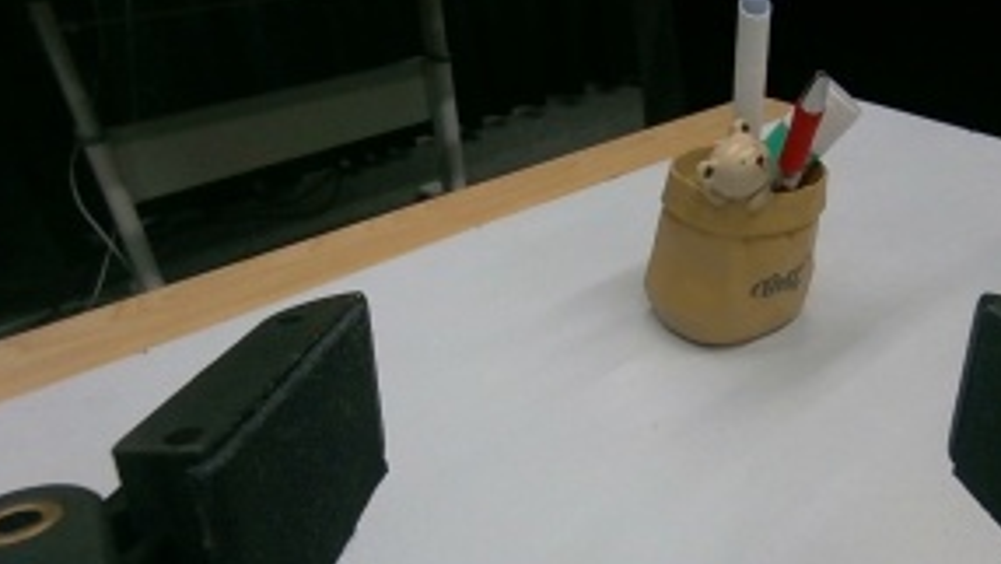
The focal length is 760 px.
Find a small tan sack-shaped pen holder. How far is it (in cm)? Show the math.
Pixel: (733, 250)
Opposite edges: (656, 234), (811, 262)
Size in the image = √((811 − 656)² + (262 − 234)²) = 158 px
True size ≈ 7.6 cm
Depth = focal length × true size / size in the image = 760 × 7.6 / 158 = 36.6 cm
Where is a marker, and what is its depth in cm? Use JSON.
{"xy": [754, 26], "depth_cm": 30.2}
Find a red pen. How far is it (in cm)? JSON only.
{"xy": [810, 106], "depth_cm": 28.9}
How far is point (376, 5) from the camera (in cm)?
206.2
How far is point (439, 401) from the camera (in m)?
0.345
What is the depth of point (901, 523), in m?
0.283
